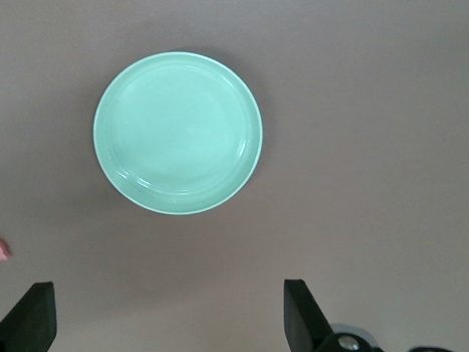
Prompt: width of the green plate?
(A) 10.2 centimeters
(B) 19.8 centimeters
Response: (B)

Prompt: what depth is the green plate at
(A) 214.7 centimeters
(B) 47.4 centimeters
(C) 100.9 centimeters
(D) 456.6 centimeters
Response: (B)

